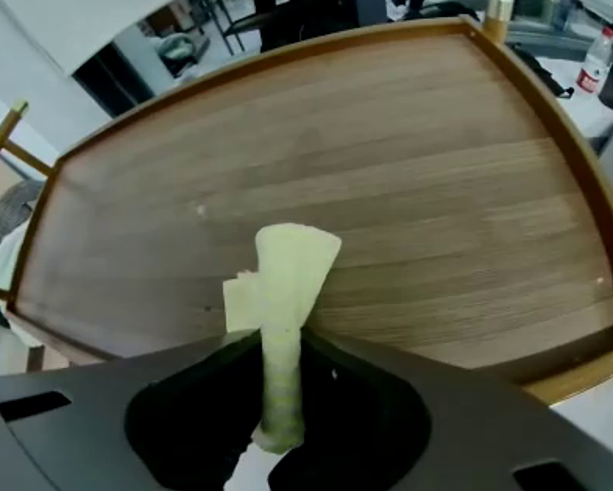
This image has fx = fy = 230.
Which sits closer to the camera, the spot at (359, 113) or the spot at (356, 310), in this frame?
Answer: the spot at (356, 310)
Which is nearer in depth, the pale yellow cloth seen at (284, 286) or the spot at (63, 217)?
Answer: the pale yellow cloth seen at (284, 286)
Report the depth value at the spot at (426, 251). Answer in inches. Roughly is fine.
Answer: 5 inches
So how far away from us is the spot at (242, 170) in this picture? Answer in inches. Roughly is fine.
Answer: 6 inches
